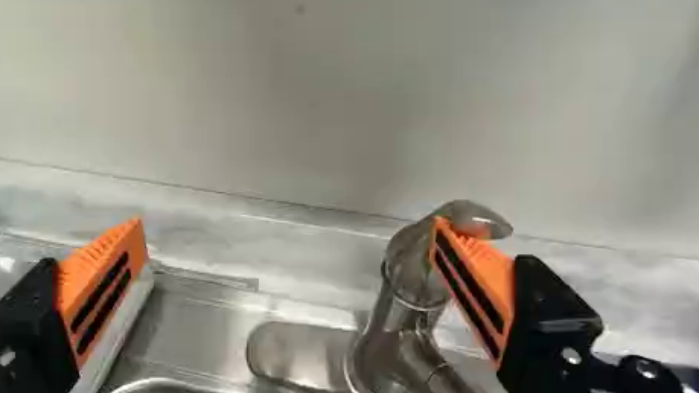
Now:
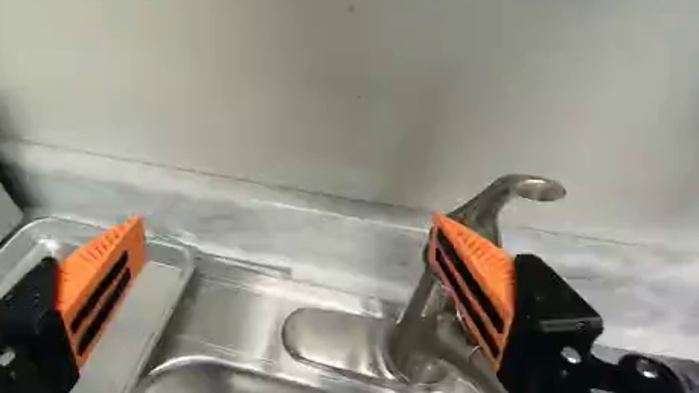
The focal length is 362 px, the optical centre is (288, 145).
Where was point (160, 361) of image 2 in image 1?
[115, 386]
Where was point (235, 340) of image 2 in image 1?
[196, 360]
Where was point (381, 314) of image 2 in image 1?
[352, 327]
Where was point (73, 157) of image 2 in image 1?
[25, 170]
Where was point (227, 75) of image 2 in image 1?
[177, 81]
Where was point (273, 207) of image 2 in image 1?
[235, 218]
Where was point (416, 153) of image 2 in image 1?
[379, 158]
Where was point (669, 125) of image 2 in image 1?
[635, 125]
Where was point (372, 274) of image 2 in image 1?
[342, 285]
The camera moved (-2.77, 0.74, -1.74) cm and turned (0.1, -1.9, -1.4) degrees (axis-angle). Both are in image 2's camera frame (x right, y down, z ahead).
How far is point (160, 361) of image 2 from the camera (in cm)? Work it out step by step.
In image 1: (115, 386)
Lens distortion: small
With the camera's turn undone = (115, 386) rotated by (-0.1, 1.9, 1.4) degrees = (124, 379)
Shift in x = 124 - 160 = -36 px
Pixels from centre = 124 - 288 = -164 px
Depth = (focal length * move right - pixels from centre * move ahead) / shift = (362 * (-2.77) - (-164) * (-1.74)) / (-36) = (-1002.74 - 285.36) / (-36) = -1288.1 / (-36) = 35.8 cm
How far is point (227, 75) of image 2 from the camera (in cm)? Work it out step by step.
In image 1: (177, 81)
Lens distortion: small
With the camera's turn undone = (177, 81) rotated by (-0.1, 1.9, 1.4) degrees = (192, 80)
Shift in x = 192 - 227 = -35 px
Pixels from centre = 192 - 288 = -96 px
Depth = (focal length * move right - pixels from centre * move ahead) / shift = (362 * (-2.77) - (-96) * (-1.74)) / (-35) = (-1002.74 - 167.04) / (-35) = -1169.78 / (-35) = 33.4 cm
